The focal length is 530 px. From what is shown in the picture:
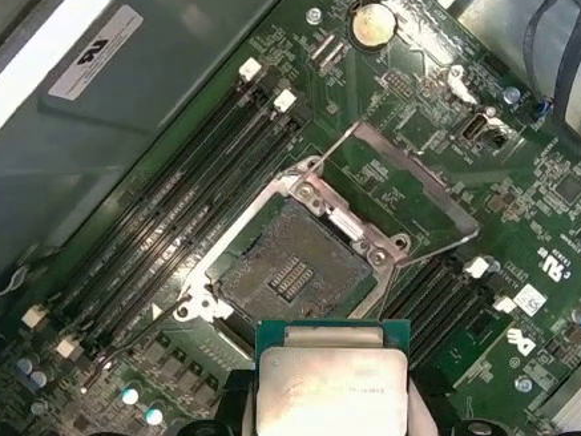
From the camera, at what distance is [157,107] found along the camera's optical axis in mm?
221

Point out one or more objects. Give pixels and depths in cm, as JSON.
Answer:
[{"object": "socket", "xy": [293, 269], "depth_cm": 25.4}, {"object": "cpu", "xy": [330, 414], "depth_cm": 15.5}]

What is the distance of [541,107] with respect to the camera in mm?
235

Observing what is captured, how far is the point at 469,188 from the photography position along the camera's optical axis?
0.254 metres

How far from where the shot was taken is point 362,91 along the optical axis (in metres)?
0.249

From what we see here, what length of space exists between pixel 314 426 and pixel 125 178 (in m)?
0.153

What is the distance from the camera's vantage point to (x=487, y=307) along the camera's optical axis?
247mm

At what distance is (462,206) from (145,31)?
170 millimetres

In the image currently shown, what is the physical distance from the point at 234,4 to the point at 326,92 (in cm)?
6.5

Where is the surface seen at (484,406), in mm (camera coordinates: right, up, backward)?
(97, -94, -265)

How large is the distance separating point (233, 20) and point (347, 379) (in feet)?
0.496

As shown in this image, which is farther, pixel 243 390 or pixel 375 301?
pixel 375 301

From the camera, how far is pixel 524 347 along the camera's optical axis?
0.262 meters

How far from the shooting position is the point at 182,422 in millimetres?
264

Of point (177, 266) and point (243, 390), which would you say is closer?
point (243, 390)

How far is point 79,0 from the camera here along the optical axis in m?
0.099

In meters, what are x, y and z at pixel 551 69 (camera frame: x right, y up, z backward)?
(0.133, 0.076, -0.261)
